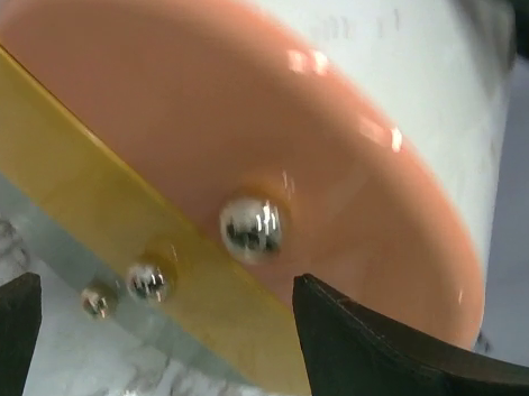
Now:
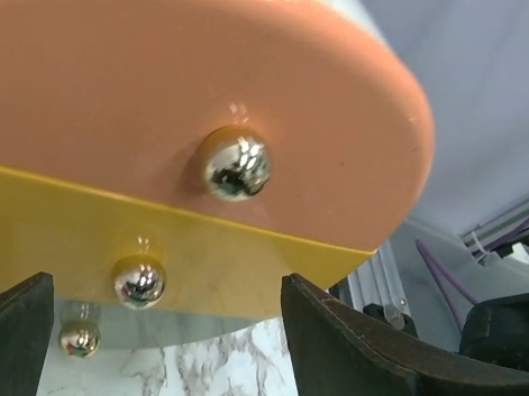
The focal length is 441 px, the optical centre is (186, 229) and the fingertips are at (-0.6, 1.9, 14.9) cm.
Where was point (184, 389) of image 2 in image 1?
out of view
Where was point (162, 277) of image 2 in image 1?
[170, 286]
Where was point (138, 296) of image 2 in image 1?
[142, 290]
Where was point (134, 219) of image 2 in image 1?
[168, 226]
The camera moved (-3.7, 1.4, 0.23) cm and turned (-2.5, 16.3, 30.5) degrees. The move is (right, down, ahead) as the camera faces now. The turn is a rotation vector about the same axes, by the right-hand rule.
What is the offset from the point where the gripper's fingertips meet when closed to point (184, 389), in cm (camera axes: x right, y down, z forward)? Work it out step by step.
In image 1: out of view, so can't triangulate
Depth by eye ≈ 31.9 cm
Right of the camera = (x - centre x) * depth / focal length = (184 - 186) * 31.9 / 441 = -0.1 cm
Down from the camera = (y - centre y) * depth / focal length = (389 - 229) * 31.9 / 441 = 11.6 cm
Offset = (right, down, depth) - fingertips = (-0.1, 11.6, 31.9) - (-0.6, 1.9, 14.9) = (0.5, 9.7, 17.0) cm
Between the fingers? no
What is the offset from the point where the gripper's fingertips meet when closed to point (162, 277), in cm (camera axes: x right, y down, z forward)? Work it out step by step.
In image 1: (170, 286)
Lens distortion: small
Without the rotation = (170, 286) rotated by (2.5, -16.3, -30.5) degrees = (74, 303)
Parallax in x = 74 - 162 = -88 px
Pixels from centre = 74 - 186 = -112 px
Depth = (focal length * move right - pixels from centre * move ahead) / parallax = (441 * (-3.7) - (-112) * 0.23) / (-88) = (-1631.7 - (-25.76)) / (-88) = -1605.94 / (-88) = 18.2 cm
Right of the camera = (x - centre x) * depth / focal length = (162 - 186) * 18.2 / 441 = -1.0 cm
Down from the camera = (y - centre y) * depth / focal length = (277 - 229) * 18.2 / 441 = 2.0 cm
Offset = (right, down, depth) - fingertips = (-1.0, 2.0, 18.2) - (-0.6, 1.9, 14.9) = (-0.4, 0.1, 3.3) cm
Between the fingers? no
